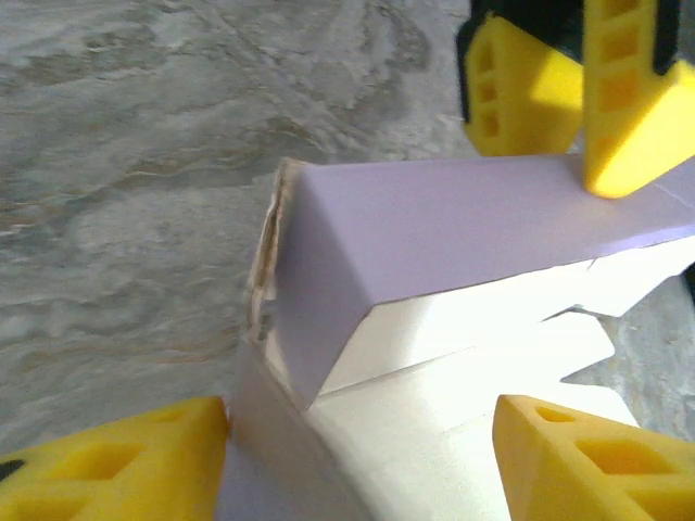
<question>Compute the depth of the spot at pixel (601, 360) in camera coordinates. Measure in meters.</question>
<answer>0.287 m</answer>
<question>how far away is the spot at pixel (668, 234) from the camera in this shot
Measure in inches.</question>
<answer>5.1 in</answer>
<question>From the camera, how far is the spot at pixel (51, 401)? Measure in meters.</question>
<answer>0.170 m</answer>
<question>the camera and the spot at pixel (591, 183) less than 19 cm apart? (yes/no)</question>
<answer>yes</answer>
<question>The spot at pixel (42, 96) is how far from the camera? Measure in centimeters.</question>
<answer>24.7 cm</answer>
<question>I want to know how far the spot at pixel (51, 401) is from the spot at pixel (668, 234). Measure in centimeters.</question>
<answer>23.2 cm</answer>
